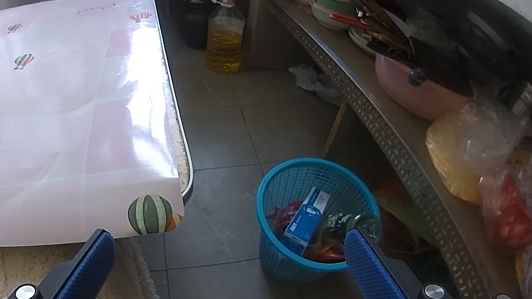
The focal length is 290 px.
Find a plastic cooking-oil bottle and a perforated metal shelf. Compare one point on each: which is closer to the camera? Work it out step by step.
Plastic cooking-oil bottle: at (225, 34), depth: about 112.5 cm
Perforated metal shelf: at (387, 127), depth: about 48.6 cm
Compare the depths: 48.6 < 112.5
Closer to the camera: perforated metal shelf
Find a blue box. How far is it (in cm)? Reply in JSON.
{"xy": [305, 218], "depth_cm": 52.2}
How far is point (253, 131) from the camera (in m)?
0.970
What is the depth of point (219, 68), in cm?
121.7
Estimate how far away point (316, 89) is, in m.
1.120
